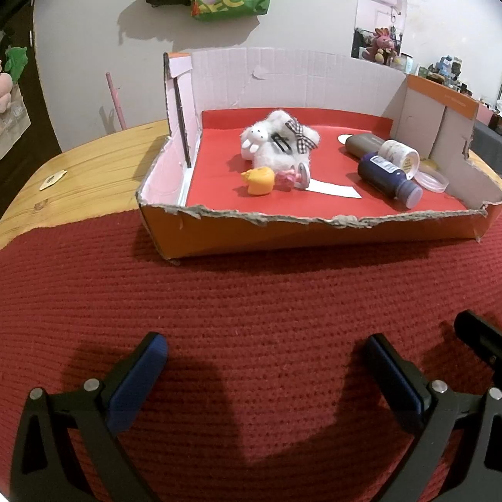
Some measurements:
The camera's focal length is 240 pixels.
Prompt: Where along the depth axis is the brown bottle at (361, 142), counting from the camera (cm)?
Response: The depth is 20.9cm.

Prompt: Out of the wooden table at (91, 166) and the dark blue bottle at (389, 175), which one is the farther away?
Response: It's the wooden table.

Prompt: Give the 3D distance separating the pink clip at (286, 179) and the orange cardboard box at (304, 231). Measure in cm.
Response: Somewhere around 7.2cm.

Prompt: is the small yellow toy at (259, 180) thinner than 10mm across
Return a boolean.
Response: False

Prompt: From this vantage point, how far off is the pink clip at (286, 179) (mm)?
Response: Approximately 163mm.

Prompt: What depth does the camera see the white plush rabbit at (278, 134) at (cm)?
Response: Maybe 17.2cm.

